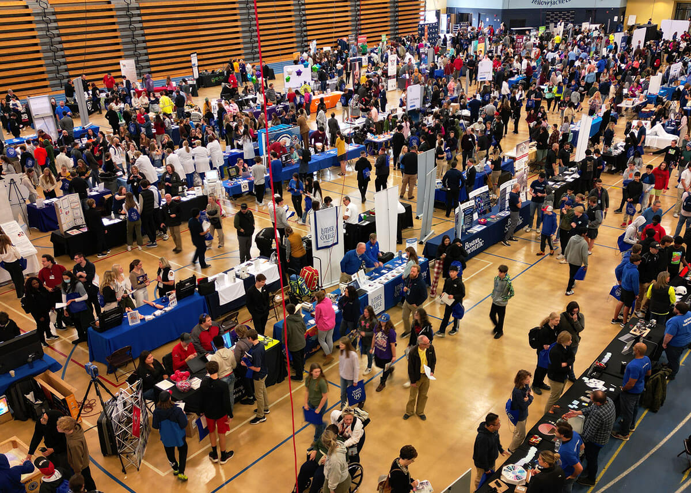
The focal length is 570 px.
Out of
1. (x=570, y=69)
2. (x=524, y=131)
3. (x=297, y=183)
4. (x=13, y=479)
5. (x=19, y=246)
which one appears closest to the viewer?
(x=13, y=479)

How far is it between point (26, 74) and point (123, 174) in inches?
608

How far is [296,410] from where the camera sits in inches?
323

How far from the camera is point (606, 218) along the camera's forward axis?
1432 cm

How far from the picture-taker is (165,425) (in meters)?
6.59

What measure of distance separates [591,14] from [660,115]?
34.6m

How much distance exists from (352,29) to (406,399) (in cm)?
3933

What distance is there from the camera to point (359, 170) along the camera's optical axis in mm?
14953

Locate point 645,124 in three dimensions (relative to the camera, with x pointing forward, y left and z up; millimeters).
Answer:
(18391, -9711, 3929)

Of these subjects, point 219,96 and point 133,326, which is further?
point 219,96

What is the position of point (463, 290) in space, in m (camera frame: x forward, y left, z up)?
(9.17, -1.90, -0.71)

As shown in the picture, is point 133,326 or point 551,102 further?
point 551,102

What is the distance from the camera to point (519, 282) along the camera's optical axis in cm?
1148

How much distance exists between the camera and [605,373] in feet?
25.2

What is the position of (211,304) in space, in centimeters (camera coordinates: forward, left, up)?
(1009, 237, -103)

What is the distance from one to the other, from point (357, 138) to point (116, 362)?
1252 cm

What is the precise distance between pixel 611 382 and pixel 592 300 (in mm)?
3523

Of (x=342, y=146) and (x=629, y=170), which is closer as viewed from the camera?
(x=629, y=170)

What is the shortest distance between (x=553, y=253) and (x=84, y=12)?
27.0 metres

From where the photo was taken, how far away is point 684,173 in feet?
41.8

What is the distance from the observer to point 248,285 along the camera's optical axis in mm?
10578

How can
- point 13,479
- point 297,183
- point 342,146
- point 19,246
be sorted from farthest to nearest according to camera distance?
point 342,146
point 297,183
point 19,246
point 13,479

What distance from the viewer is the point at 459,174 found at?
13992 mm
